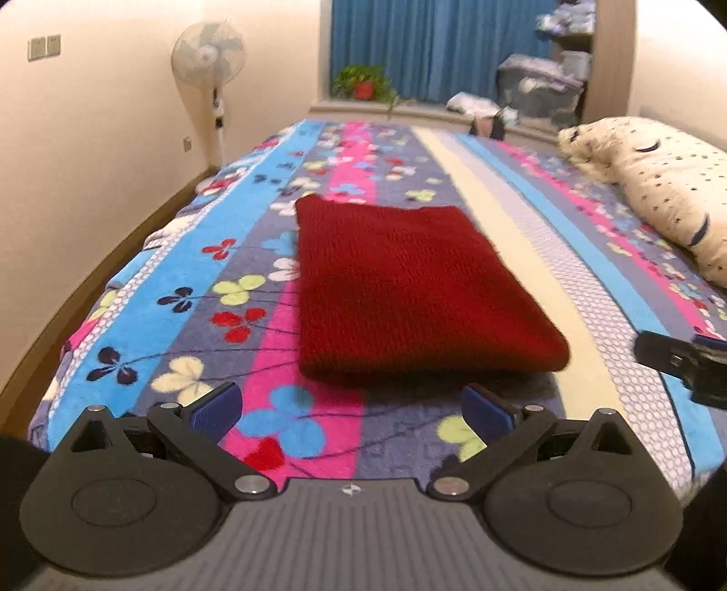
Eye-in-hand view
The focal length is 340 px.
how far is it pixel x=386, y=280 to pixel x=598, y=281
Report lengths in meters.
0.470 meters
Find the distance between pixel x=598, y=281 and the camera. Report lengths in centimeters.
51.8 centimeters
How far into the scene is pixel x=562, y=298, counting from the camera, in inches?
18.2 inches
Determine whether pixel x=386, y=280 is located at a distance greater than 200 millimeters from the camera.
yes
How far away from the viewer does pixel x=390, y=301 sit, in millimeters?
315 millimeters
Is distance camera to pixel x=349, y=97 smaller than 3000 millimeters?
yes
